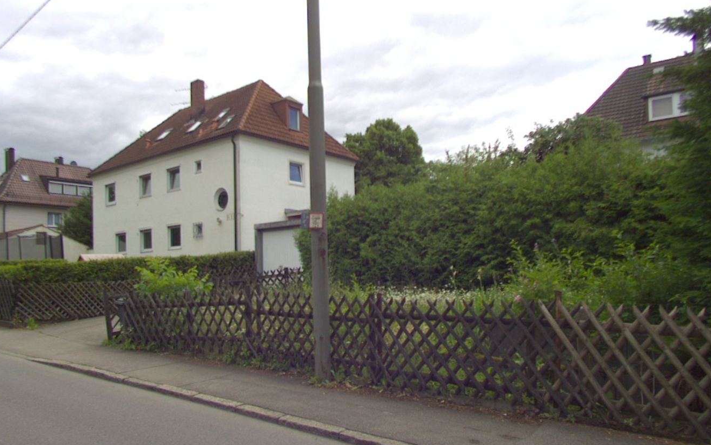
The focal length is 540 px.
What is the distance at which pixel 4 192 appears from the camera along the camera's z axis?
40.7 metres

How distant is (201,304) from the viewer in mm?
8259

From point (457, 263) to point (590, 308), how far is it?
17.1 ft

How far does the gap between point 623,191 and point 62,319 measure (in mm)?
13541

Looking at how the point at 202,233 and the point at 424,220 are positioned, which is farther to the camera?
the point at 202,233

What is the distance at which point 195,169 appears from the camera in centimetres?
2518

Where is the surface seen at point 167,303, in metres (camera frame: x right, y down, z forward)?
(-3.39, 1.40, 9.37)

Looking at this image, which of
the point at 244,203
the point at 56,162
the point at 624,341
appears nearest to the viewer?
the point at 624,341

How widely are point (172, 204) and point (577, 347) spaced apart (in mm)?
23478

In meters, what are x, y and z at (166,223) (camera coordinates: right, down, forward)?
(-9.54, 0.02, 26.36)

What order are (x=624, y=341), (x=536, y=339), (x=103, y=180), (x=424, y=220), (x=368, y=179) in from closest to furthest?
(x=624, y=341) → (x=536, y=339) → (x=424, y=220) → (x=368, y=179) → (x=103, y=180)

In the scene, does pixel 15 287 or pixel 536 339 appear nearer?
pixel 536 339

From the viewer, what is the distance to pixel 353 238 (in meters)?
11.4

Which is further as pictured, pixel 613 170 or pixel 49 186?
pixel 49 186

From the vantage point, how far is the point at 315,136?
6.74m

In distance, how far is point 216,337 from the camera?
317 inches

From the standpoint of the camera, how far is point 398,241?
36.0 ft

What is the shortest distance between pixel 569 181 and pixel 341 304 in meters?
4.76

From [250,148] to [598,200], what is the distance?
57.3 feet

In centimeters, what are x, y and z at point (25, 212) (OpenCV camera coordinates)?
(-2654, -82, 4124)

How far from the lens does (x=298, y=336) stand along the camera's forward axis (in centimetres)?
702

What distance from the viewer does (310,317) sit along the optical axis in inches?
273

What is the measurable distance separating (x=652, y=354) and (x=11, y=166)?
168 feet
